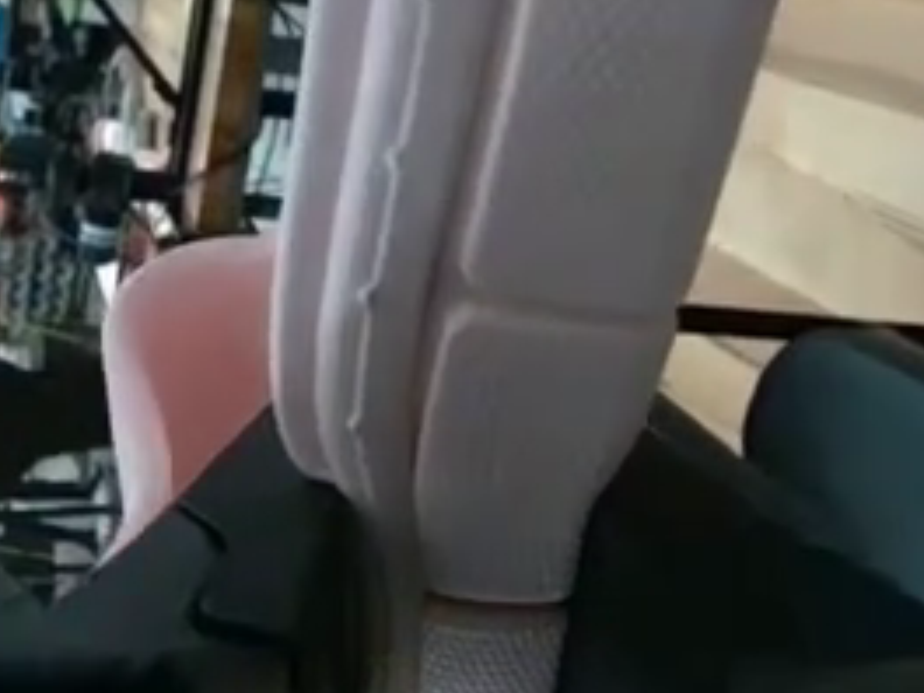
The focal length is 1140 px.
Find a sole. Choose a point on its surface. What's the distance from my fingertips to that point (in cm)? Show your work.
Where the fingertips would meet: pixel (452, 425), depth ≈ 11.0 cm
Sole: pixel (568, 78), depth ≈ 6.8 cm
Ahead = object depth − fingertip depth = 6.8 − 11.0 = -4.2 cm
Right of the fingertips ≈ 0.3 cm
Down from the fingertips ≈ -2.8 cm
Distance = √(ahead² + right² + down²) = √((-4.2)² + 0.3² + (-2.8)²) = 5.1 cm
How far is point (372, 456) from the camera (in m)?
0.079
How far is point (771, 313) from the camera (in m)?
0.524
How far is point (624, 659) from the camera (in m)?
0.073
